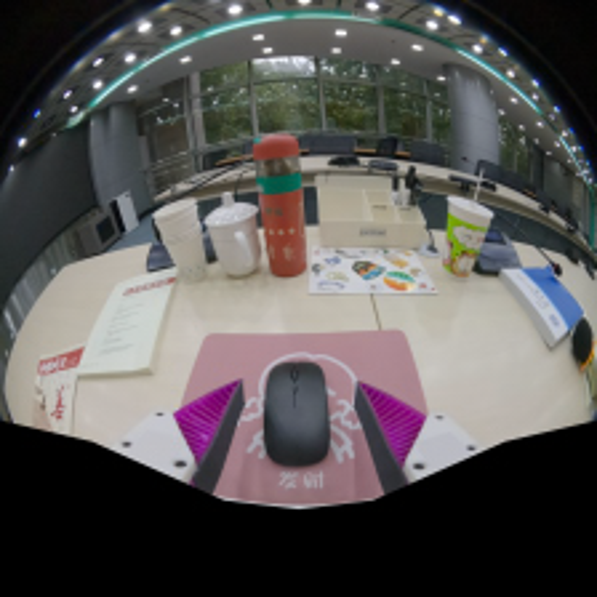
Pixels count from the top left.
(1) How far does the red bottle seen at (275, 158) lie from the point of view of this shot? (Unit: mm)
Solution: Close to 271 millimeters.
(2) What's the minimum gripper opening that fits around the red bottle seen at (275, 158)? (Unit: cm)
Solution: Probably around 5.8 centimeters.
